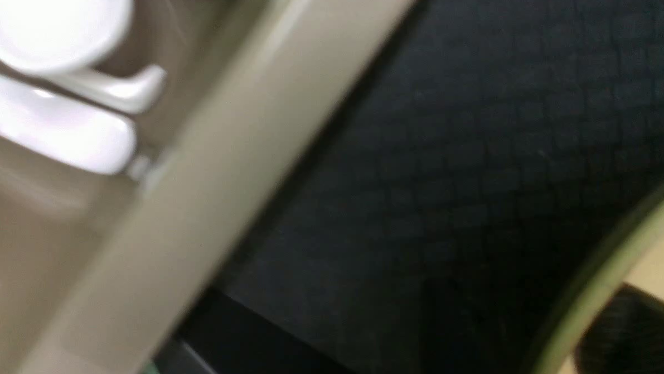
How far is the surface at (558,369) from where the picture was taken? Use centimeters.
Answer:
11 cm.
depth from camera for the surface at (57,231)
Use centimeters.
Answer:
16 cm.
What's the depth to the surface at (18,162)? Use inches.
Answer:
6 in.
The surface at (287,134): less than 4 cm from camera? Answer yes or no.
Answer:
No.
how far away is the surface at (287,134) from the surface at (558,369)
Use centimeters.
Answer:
9 cm.
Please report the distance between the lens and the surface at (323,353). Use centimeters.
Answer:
17 cm.
